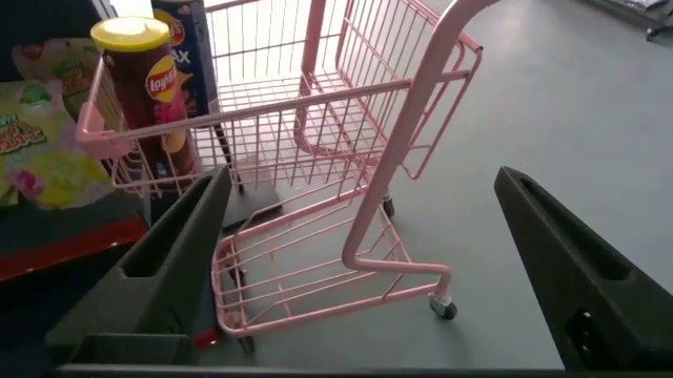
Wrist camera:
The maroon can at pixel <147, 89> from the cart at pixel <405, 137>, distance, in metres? Approximately 0.295 m.
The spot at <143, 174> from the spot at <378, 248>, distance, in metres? Approximately 0.766 m.
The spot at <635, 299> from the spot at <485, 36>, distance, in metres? Approximately 2.359 m.
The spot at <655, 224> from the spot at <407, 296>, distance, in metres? Approximately 0.980 m.
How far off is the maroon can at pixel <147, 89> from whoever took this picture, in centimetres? Approximately 36.2 cm.
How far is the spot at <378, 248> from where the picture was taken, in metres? Approximately 1.071 m.
